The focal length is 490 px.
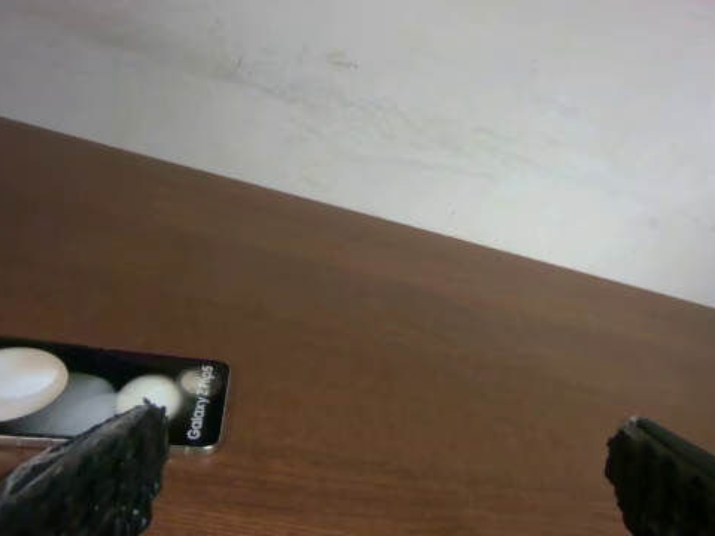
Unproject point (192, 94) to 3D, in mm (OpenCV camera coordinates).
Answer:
(-188, -200, 573)

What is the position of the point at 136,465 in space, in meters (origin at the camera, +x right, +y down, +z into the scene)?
(-0.039, 0.035, 0.088)

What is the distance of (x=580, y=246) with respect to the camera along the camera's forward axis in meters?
0.642

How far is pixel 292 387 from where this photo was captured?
34.5cm

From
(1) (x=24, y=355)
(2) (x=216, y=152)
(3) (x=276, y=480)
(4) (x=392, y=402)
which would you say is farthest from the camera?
(2) (x=216, y=152)

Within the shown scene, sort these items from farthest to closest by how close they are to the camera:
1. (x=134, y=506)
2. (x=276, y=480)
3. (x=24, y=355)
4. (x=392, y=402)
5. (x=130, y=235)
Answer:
1. (x=130, y=235)
2. (x=392, y=402)
3. (x=24, y=355)
4. (x=276, y=480)
5. (x=134, y=506)

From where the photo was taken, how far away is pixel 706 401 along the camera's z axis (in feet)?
1.514

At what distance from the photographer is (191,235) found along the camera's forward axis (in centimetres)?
48.3

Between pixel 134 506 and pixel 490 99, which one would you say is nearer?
pixel 134 506

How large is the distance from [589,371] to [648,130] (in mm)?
320

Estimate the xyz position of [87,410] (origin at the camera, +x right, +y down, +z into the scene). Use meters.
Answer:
(-0.152, 0.080, 0.285)

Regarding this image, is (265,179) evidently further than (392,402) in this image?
Yes

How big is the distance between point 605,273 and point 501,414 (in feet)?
1.273

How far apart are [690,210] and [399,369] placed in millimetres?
493

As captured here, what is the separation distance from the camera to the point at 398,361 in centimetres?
39.9

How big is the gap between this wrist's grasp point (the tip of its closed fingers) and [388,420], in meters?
0.257

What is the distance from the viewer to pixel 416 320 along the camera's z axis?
0.455 metres

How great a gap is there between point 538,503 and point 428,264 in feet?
0.986

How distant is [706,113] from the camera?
550 millimetres

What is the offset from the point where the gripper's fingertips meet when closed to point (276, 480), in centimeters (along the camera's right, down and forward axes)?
(-5.3, 8.8, 18.6)

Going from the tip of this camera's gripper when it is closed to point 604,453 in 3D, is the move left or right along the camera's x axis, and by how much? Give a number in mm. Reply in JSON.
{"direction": "right", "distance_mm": 186}

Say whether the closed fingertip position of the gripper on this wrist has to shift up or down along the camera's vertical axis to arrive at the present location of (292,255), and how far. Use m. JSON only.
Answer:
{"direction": "up", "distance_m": 0.047}

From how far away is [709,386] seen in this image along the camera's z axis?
48.8 centimetres

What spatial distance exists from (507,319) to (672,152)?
12.62 inches

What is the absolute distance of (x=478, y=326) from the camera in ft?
1.557

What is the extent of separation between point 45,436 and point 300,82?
0.432 metres
